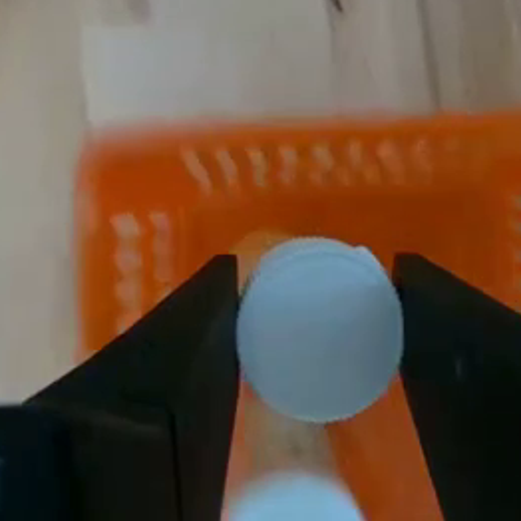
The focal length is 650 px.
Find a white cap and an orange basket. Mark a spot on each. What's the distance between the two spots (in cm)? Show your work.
White cap: at (321, 313), depth ≈ 9.6 cm
Orange basket: at (514, 193), depth ≈ 16.9 cm
Offset in the image plane ≈ 5.9 cm
Depth offset = 16.9 - 9.6 = 7.3 cm
Distance = √(offset in the image plane² + depth offset²) = √(5.9² + 7.3²) = 9.4 cm
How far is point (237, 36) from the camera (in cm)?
18.2
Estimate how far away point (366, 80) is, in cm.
18.1
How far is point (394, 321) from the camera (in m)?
0.096
